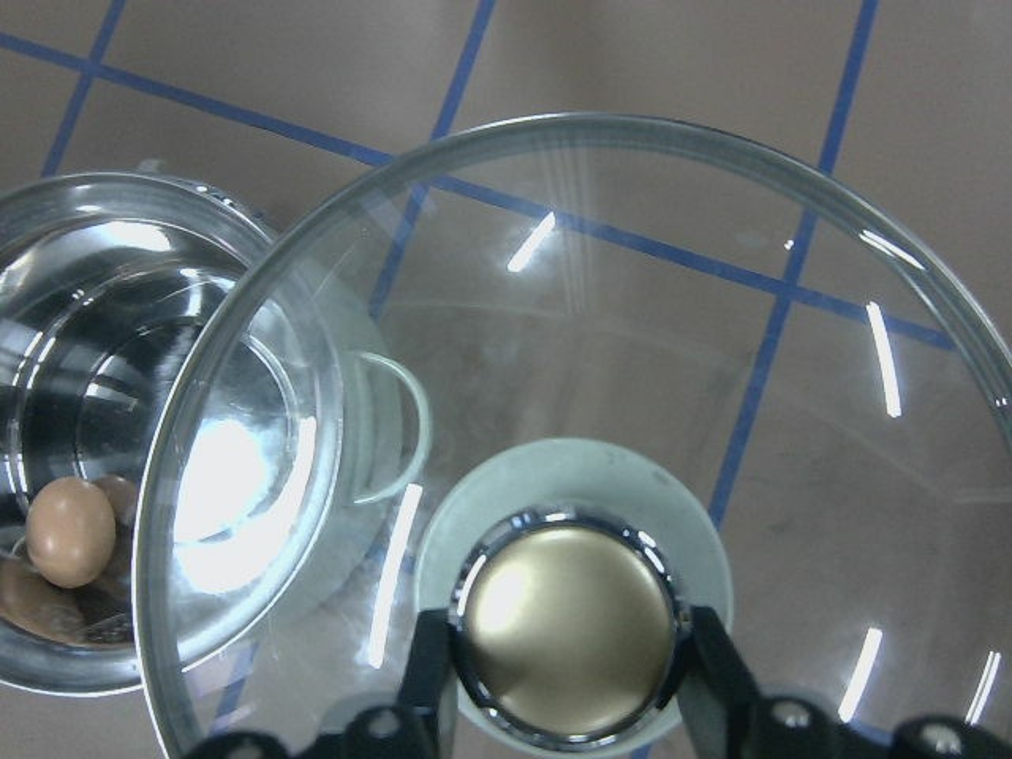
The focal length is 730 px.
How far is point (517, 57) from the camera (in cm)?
48.2
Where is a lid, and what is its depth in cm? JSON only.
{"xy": [641, 320], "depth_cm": 45.4}
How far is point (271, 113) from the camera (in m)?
0.486
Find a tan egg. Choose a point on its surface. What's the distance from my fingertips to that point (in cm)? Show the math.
Where the fingertips would meet: pixel (565, 649), depth ≈ 16.0 cm
Tan egg: pixel (71, 522), depth ≈ 38.8 cm
Ahead = object depth - fingertip depth = 38.8 - 16.0 = 22.8 cm
Right of the fingertips ≈ -24.7 cm
Down from the fingertips ≈ 1.9 cm
Distance = √(ahead² + right² + down²) = √(22.8² + (-24.7)² + 1.9²) = 33.7 cm
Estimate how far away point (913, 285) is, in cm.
19.4
